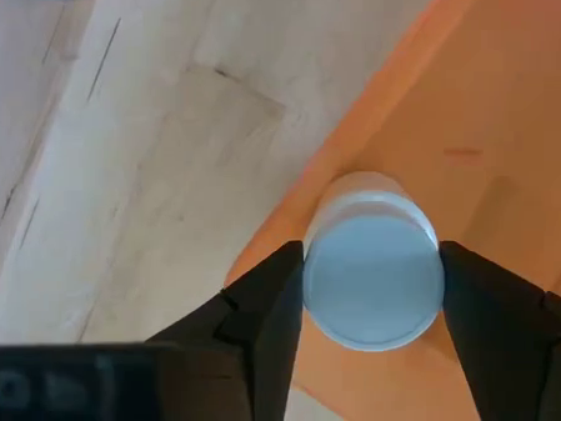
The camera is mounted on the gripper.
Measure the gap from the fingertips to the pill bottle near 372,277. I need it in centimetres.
0.7 centimeters
